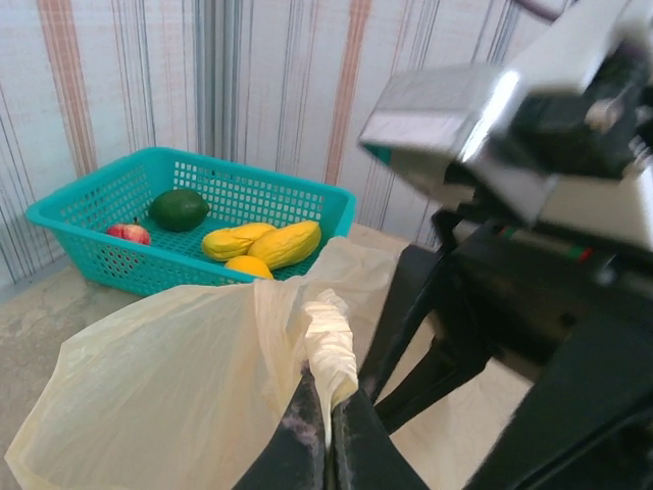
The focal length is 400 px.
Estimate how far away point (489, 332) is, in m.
0.16
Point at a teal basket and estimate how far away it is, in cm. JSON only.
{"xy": [243, 194], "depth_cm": 63.6}
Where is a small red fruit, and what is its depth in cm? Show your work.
Location: (133, 232)
Edges: (112, 226), (150, 237)
Apparent size = √((150 − 112)² + (237 − 226)²) = 40 px
True size ≈ 5.0 cm
Depth = focal length × true size / apparent size = 400 × 5.0 / 40 = 50.0 cm
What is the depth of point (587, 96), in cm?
7.7
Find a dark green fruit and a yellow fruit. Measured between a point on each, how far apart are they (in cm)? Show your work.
Dark green fruit: pixel (180, 209), depth ≈ 59.6 cm
Yellow fruit: pixel (284, 247), depth ≈ 55.6 cm
Difference in the image plane ≈ 17.0 cm
Depth difference = 59.6 − 55.6 = 4.0 cm
Total distance = √(difference in the image plane² + depth difference²) = √(17.0² + 4.0²) = 17.5 cm
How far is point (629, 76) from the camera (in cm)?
7.7
